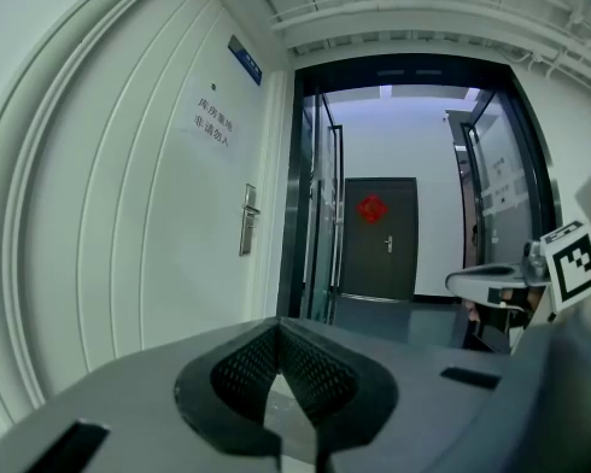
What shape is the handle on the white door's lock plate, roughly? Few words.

A straight horizontal lever

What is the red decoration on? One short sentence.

The red decoration is on the dark door at the back.

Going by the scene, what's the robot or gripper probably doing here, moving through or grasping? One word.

Moving

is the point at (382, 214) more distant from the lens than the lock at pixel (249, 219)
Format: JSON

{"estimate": true}

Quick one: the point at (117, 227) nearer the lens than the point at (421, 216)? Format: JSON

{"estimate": true}

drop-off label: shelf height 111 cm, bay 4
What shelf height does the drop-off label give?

111 cm

